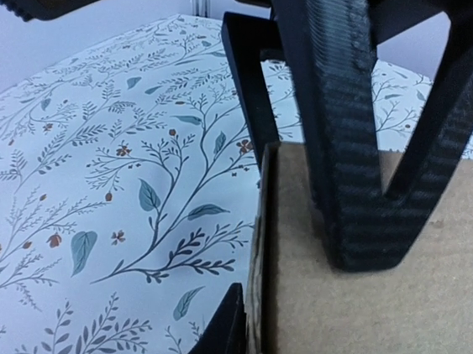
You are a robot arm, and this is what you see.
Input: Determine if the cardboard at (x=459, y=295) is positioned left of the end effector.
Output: nope
